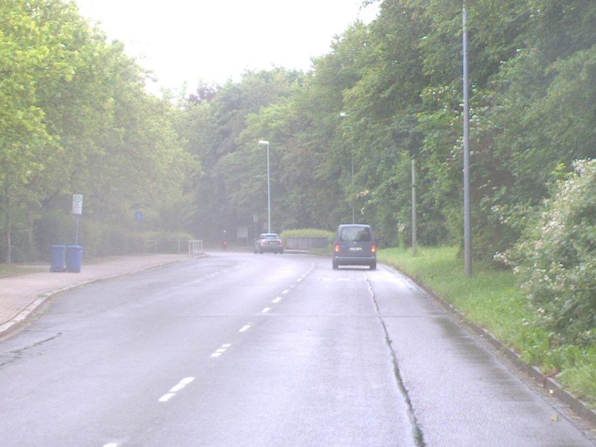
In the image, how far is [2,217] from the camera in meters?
78.1

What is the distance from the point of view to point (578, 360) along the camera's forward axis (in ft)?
62.0

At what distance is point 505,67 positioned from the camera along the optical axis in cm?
5182

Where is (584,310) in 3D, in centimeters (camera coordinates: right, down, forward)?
(334, 100, 2262)

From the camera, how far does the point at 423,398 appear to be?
1777 cm

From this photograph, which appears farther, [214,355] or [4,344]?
[4,344]

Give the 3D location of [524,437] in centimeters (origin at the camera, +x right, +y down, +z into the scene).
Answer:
(166, 156, 1426)

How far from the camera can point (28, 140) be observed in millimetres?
48572

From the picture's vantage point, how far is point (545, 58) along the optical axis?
1660 inches

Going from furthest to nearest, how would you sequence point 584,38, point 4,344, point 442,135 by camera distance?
point 442,135 > point 584,38 > point 4,344

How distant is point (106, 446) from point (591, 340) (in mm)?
8521

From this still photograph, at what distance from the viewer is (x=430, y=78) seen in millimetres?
55861

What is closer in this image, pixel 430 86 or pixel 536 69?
pixel 536 69

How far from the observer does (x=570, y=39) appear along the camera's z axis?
40366 millimetres

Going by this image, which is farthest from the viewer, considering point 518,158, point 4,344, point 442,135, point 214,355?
point 442,135

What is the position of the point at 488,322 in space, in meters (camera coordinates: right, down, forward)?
(2.98, 1.55, 30.40)

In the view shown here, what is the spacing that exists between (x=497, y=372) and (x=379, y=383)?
6.07 ft

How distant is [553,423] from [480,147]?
32.8 metres

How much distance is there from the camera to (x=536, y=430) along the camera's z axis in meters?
15.3

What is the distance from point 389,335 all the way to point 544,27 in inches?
661

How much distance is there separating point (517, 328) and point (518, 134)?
21208mm

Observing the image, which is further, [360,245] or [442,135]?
[360,245]

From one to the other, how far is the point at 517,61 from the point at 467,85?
4.95 ft
